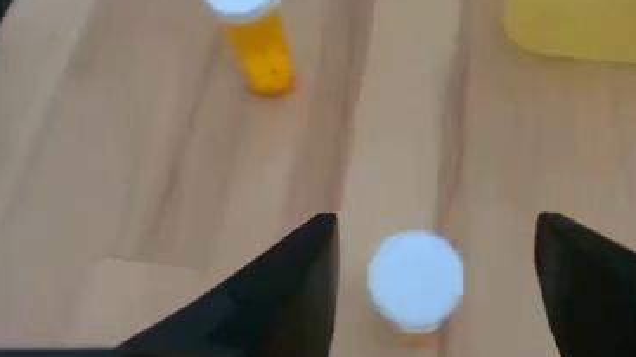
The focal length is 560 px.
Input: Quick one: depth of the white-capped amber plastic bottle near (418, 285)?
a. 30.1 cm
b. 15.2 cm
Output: b. 15.2 cm
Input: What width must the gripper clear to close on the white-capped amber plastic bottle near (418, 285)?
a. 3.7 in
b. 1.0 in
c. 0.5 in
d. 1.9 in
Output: b. 1.0 in
